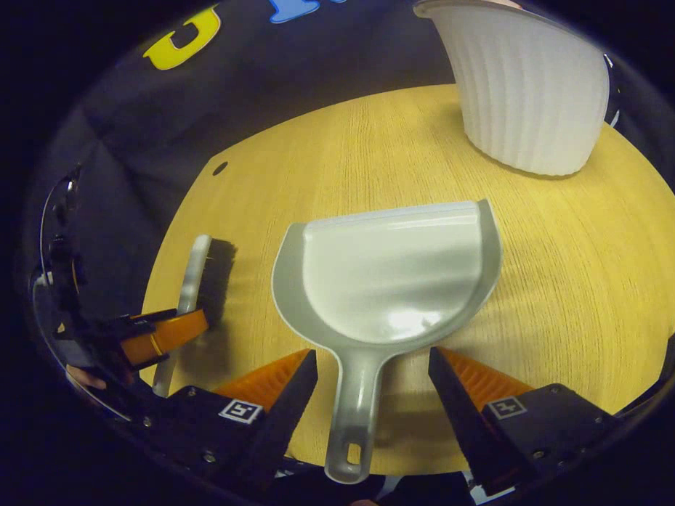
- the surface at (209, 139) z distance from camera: 564 mm
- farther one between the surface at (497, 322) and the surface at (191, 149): the surface at (191, 149)
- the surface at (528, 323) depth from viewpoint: 134 mm
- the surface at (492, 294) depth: 161 mm
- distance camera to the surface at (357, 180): 293 mm
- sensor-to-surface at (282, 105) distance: 491 mm
